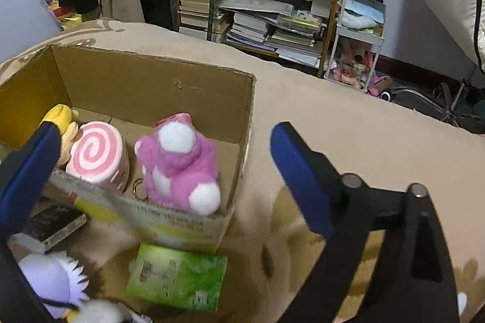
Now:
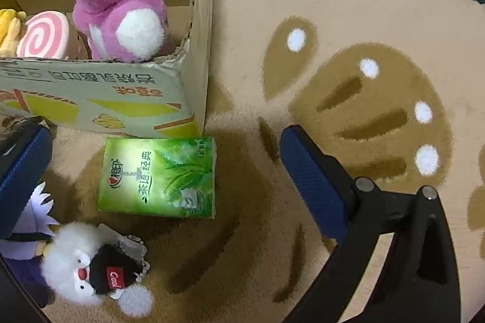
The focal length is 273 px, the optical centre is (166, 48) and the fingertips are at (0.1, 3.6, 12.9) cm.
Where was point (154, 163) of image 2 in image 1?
[179, 269]
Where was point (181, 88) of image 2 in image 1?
[218, 230]
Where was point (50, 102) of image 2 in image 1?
[100, 208]
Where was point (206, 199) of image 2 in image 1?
[213, 300]
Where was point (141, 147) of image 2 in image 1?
[170, 255]
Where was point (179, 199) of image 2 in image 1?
[193, 296]
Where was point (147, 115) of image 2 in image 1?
[182, 237]
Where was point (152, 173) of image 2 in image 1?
[175, 276]
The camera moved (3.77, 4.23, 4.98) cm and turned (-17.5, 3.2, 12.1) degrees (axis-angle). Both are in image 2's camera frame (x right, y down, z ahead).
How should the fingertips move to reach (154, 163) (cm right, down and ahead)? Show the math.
Same point in image 1: (179, 269)
Lens distortion: too large to triangulate
Estimated depth: about 15.9 cm
Right of the camera: about -0.7 cm
Down from the camera: about 7.1 cm
From the fingertips = (right, down, depth) - fingertips = (-0.7, 7.1, 15.9) - (0.1, 3.6, 12.9) = (-0.8, 3.5, 3.0) cm
Would closing now pinch that exact spot? no
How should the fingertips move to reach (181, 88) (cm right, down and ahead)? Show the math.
Same point in image 1: (218, 230)
Lens distortion: too large to triangulate
Estimated depth: about 12.8 cm
Right of the camera = (x - centre x) * depth / focal length = (181 - 166) * 12.8 / 273 = 0.7 cm
Down from the camera = (y - centre y) * depth / focal length = (88 - 48) * 12.8 / 273 = 1.9 cm
From the fingertips = (right, down, depth) - fingertips = (0.7, 1.9, 12.8) - (0.1, 3.6, 12.9) = (0.6, -1.7, -0.1) cm
Would closing now pinch that exact spot? maybe
